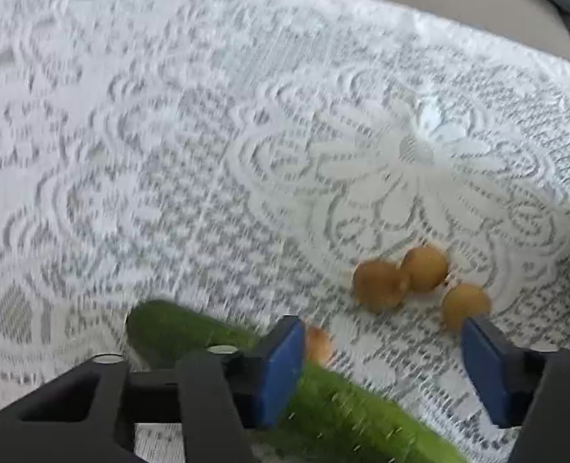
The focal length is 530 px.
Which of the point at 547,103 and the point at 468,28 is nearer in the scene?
the point at 547,103

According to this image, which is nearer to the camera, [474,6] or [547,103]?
[547,103]

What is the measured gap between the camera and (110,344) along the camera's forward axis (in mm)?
233

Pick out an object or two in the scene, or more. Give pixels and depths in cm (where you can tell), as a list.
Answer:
- cucumber [337,408]: 19.0 cm
- small brown fruit [317,343]

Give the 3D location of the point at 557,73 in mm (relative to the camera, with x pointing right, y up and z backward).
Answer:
(306, 180, -524)

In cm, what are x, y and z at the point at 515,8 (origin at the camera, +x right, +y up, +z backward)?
(31.8, 31.8, -65.1)

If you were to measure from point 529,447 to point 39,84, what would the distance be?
385 mm

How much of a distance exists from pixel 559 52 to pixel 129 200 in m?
0.60

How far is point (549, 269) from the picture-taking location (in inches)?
12.13

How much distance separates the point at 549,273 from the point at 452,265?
0.227 feet

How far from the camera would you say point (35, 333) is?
0.23 m

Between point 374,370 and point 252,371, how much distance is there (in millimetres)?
150

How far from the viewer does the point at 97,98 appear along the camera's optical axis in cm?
35.1

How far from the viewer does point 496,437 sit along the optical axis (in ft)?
0.74

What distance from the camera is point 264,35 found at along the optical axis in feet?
1.48

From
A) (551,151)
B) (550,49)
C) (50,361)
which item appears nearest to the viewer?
(50,361)

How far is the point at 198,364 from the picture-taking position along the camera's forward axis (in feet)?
0.33

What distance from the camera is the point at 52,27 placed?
40.9 cm
